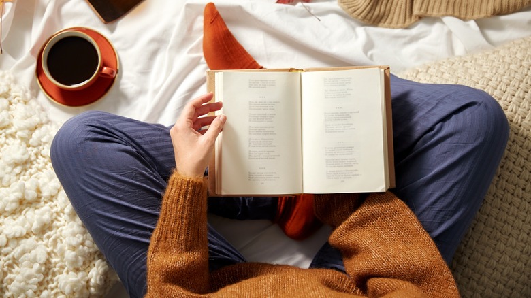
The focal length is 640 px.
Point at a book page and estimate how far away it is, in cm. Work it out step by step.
Location: (344, 132)
Edge pixels: (342, 71), (344, 192)
Apparent size = √((344 − 342)² + (192 − 71)²) = 121 px
Real size ≈ 17.4 cm
Depth = focal length × real size / apparent size = 640 × 17.4 / 121 = 92.0 cm
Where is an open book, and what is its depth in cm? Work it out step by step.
Location: (302, 132)
Edge pixels: (218, 137), (391, 126)
Apparent size = √((391 − 218)² + (137 − 126)²) = 173 px
Real size ≈ 24.9 cm
Depth = focal length × real size / apparent size = 640 × 24.9 / 173 = 92.1 cm
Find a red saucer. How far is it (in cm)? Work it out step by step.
Location: (88, 91)
Edge pixels: (50, 98), (115, 51)
Apparent size = √((115 − 50)² + (98 − 51)²) = 80 px
Real size ≈ 14.3 cm
Depth = focal length × real size / apparent size = 640 × 14.3 / 80 = 114.4 cm
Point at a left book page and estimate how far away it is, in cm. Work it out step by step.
Location: (259, 134)
Edge pixels: (259, 73), (259, 194)
Apparent size = 194 − 73 = 121 px
Real size ≈ 17.4 cm
Depth = focal length × real size / apparent size = 640 × 17.4 / 121 = 92.0 cm
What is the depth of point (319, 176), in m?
0.919
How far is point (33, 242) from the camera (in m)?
0.995
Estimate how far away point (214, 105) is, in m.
0.923
